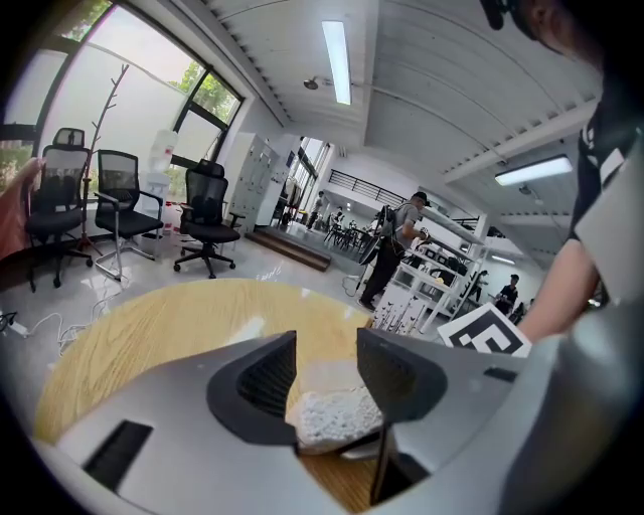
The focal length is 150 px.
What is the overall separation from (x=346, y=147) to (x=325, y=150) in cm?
173.5

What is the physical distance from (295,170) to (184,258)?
4150 millimetres

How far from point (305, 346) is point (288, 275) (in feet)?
6.734

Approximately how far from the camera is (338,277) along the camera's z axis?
3.019 meters

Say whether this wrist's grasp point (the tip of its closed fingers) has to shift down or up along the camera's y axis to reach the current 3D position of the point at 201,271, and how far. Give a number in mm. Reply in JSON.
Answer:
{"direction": "down", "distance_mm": 97}

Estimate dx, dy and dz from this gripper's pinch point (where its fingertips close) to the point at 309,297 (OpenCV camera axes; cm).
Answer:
(-4.7, 4.7, 26.0)

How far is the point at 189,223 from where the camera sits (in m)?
1.209

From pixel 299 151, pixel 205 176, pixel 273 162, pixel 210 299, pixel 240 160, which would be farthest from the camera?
pixel 299 151

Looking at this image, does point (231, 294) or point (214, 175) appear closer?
point (231, 294)

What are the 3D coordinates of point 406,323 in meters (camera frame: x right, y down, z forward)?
(0.159, 0.131, 0.265)

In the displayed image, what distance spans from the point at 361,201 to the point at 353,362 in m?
4.909

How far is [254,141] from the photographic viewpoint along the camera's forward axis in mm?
2015

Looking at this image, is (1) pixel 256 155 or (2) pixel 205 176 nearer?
(2) pixel 205 176

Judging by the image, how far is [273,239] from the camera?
3.109m

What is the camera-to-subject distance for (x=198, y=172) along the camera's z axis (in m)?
1.237

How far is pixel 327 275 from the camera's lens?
2910mm

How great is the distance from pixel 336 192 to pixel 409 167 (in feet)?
7.757

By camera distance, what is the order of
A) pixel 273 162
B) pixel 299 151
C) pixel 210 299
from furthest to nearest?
pixel 299 151 → pixel 273 162 → pixel 210 299

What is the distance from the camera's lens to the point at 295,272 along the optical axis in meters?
2.435

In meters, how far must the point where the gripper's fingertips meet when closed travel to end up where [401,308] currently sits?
0.219

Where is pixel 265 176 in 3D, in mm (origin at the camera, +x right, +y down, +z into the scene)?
(-1217, -1640, 2750)

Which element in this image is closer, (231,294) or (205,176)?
(231,294)

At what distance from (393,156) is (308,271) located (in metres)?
3.058

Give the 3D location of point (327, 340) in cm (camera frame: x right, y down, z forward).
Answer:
(0.4, 16.0, 27.0)

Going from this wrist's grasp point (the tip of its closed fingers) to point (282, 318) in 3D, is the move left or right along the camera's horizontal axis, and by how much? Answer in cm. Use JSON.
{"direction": "left", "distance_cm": 9.1}

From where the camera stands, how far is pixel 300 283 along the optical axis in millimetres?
2159

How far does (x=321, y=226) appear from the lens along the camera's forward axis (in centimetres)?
473.3
